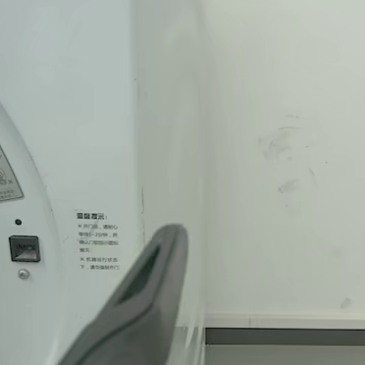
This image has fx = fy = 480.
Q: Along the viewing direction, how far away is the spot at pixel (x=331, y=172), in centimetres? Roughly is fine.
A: The camera is 98 cm from the spot at pixel (x=331, y=172).
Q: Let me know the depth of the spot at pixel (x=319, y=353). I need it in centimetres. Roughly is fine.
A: It's 104 cm away.
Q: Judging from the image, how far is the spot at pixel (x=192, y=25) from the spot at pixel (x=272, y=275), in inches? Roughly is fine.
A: 24 in or so.
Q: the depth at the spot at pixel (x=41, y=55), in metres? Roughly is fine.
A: It's 0.36 m away.
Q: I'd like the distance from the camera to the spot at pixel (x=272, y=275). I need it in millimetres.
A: Around 1061 mm.
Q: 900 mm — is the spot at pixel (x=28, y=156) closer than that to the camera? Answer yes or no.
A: Yes.
